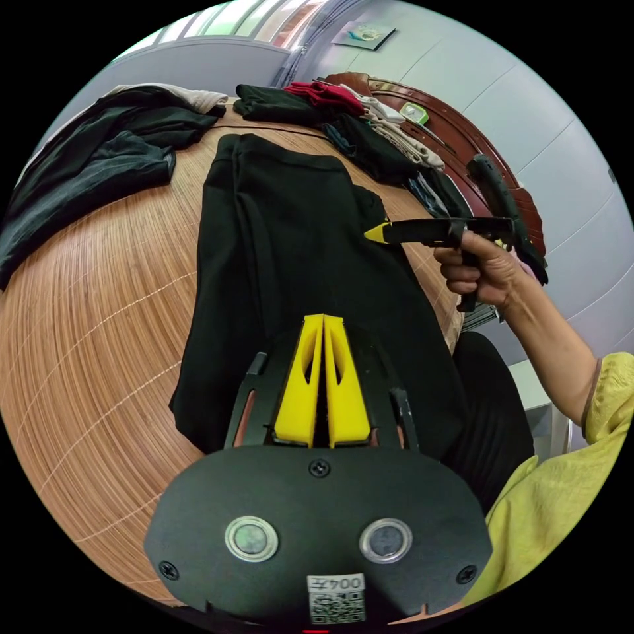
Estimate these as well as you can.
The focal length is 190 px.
which one closer to camera, the spot at pixel (424, 174) or the spot at pixel (370, 185)?
spot at pixel (370, 185)
Tell me the distance between the camera and the spot at pixel (477, 240). (Unit: inches) Number only.
6.1
Find how much deeper the spot at pixel (459, 186) is than the spot at pixel (167, 325) in this image. (Unit: inches) Number only.
27.5
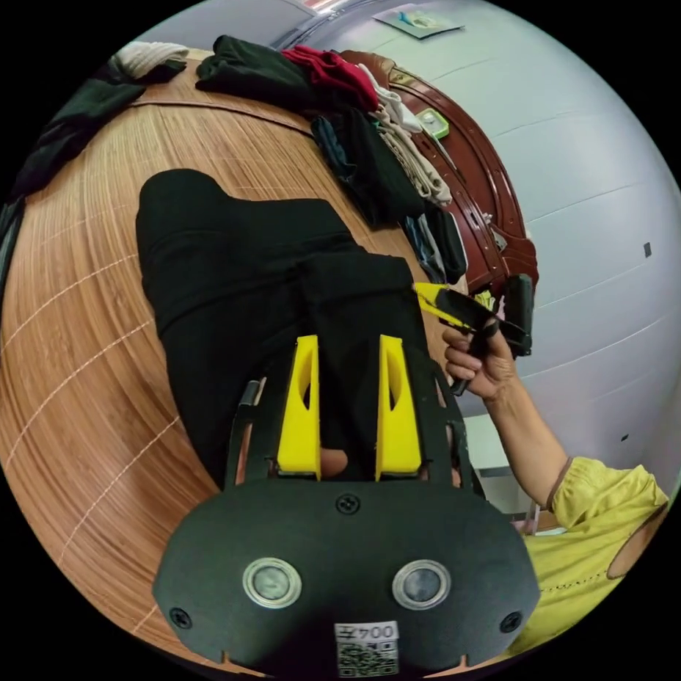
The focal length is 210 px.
which one closer to camera, the spot at pixel (484, 342) or the spot at pixel (274, 276)?
spot at pixel (274, 276)
Tell me the distance between the camera and the spot at pixel (460, 220). (Unit: inches) Number only.
38.3
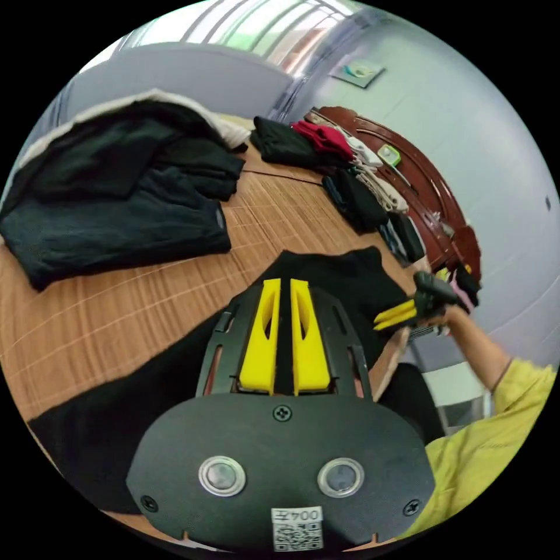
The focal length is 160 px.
which one closer to camera, the spot at pixel (170, 241) or the spot at pixel (270, 186)?
spot at pixel (170, 241)
Tell me the distance between the camera and the spot at pixel (143, 203). (Unit: inches) Number only.
9.8
